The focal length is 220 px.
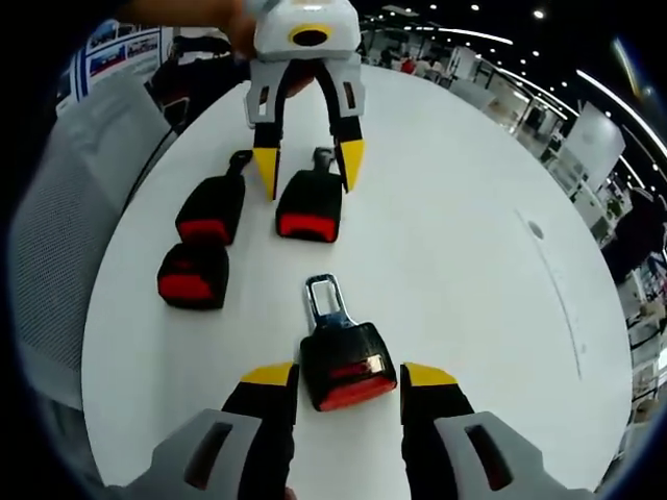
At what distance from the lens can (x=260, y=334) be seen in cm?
13.8

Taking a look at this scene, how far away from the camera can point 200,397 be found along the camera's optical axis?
104 millimetres

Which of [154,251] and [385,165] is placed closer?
[154,251]

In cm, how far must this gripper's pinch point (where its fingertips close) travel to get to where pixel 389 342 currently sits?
3.8

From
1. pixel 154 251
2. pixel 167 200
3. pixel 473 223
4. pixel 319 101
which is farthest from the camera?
pixel 319 101

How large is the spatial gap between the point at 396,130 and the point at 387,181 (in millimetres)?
188

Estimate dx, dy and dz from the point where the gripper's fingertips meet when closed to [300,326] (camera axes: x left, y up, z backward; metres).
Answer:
(0.031, 0.014, -0.020)

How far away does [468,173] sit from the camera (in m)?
0.315

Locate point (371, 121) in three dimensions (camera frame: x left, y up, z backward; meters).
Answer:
(-0.060, 0.264, -0.365)

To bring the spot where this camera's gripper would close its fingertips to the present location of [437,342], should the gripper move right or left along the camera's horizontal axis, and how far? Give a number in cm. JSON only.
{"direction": "right", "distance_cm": 7.1}

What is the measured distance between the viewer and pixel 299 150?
10.51 inches

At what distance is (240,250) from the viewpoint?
17.1cm

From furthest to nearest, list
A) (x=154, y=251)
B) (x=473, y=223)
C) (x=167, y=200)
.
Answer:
(x=473, y=223)
(x=167, y=200)
(x=154, y=251)

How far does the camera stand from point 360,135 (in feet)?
0.564

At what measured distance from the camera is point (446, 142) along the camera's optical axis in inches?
14.92

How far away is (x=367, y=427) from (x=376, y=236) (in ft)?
0.517

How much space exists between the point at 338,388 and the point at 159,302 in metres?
0.152

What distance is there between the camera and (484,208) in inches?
10.34

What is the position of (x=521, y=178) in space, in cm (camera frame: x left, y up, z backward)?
(-46.0, 20.2, -39.3)

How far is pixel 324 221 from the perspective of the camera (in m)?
0.167

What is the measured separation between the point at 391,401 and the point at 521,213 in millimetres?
378

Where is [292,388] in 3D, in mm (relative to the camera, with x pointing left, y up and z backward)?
(21, -57, -83)

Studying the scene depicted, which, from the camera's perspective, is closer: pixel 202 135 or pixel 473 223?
pixel 473 223

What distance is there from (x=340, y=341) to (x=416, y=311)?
3.02 inches

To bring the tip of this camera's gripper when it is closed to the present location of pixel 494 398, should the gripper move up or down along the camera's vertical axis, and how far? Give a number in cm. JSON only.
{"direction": "down", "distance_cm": 5.9}

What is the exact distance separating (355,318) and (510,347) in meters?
0.158

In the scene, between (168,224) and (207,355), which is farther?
(168,224)
